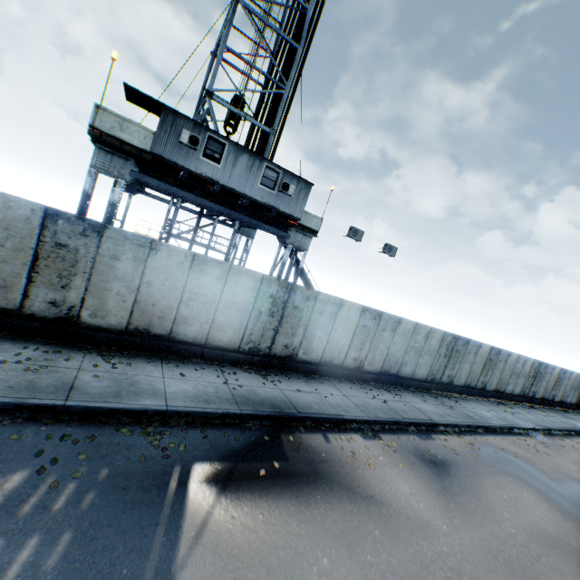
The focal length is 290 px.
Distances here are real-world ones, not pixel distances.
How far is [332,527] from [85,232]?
8.84 meters

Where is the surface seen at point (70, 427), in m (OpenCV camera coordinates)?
(-4.14, 2.59, 5.46)

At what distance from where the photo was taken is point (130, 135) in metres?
10.5

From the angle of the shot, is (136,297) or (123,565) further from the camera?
(136,297)

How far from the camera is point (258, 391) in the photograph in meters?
9.02

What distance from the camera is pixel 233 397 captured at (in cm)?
817

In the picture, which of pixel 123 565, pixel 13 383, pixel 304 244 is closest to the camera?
pixel 123 565

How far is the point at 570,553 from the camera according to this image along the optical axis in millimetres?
6848

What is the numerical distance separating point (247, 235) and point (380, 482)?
66.7ft

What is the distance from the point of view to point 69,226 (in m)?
7.50

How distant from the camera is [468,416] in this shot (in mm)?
13969

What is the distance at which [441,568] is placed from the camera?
5.20 meters

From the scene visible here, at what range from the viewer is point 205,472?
550cm

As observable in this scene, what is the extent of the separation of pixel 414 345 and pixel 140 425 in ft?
41.8

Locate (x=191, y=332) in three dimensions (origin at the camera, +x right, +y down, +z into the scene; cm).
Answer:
(-323, 138, 952)

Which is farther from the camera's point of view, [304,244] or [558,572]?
[304,244]

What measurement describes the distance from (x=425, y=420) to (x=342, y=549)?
8.06 m

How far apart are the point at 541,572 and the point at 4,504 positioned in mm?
9642

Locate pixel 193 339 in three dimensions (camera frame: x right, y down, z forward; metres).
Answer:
(-3.20, 1.64, 9.61)

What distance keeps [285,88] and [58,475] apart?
18.7 metres

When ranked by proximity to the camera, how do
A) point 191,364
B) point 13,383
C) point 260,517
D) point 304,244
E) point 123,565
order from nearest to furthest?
point 123,565 → point 260,517 → point 13,383 → point 191,364 → point 304,244

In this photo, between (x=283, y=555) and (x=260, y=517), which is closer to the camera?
(x=283, y=555)

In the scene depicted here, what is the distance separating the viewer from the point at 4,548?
11.2 feet
